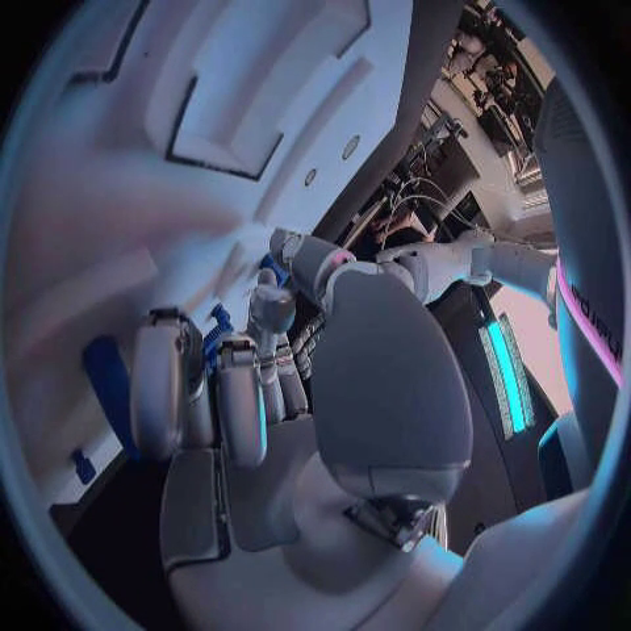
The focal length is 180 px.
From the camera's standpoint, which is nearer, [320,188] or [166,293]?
[166,293]

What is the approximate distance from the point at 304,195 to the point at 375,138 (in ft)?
0.406

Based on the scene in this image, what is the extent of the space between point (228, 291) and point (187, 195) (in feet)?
0.310

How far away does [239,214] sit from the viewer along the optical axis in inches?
4.13

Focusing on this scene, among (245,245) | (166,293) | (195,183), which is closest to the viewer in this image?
(195,183)

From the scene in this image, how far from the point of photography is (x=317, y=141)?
9.7cm

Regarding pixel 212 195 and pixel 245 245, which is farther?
pixel 245 245

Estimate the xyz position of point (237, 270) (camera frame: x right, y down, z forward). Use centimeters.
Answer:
(-6.2, -3.0, 14.1)

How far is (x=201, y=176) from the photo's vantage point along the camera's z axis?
0.062 metres

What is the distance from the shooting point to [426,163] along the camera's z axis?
3.002ft

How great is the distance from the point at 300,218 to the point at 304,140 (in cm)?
8.3

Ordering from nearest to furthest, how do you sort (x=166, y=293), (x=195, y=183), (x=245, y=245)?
(x=195, y=183), (x=166, y=293), (x=245, y=245)

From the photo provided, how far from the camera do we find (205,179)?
0.213 feet

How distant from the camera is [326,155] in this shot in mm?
121

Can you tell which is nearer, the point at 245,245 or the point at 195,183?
the point at 195,183

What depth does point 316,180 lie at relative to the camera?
13.9 cm

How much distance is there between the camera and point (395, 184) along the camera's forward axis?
584 millimetres

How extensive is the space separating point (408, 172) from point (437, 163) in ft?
2.531

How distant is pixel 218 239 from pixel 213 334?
108 millimetres

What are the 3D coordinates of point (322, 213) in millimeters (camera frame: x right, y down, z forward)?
(17, -111, 228)

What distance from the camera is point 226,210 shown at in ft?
0.302

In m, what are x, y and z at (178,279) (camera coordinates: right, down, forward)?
(-0.082, -0.018, 0.091)
